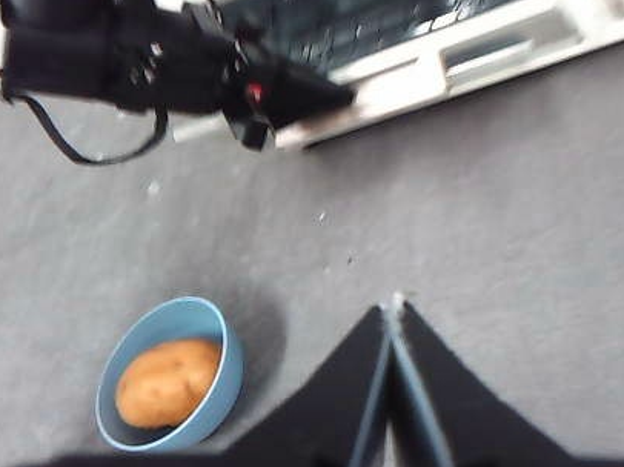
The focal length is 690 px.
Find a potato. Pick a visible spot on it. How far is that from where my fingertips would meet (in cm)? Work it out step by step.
Where the fingertips would meet: at (395, 320), depth: about 13.4 cm
Potato: at (163, 384), depth: about 51.1 cm
Ahead = object depth - fingertip depth = 51.1 - 13.4 = 37.7 cm
Right of the fingertips: about -17.1 cm
Down from the fingertips: about 12.0 cm
Total distance = sqrt(ahead^2 + right^2 + down^2) = sqrt(37.7^2 + (-17.1)^2 + 12.0^2) = 43.1 cm
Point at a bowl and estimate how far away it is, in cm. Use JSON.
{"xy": [180, 318], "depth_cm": 56.5}
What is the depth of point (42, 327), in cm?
69.7
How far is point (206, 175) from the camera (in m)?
0.728
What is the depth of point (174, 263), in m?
0.670
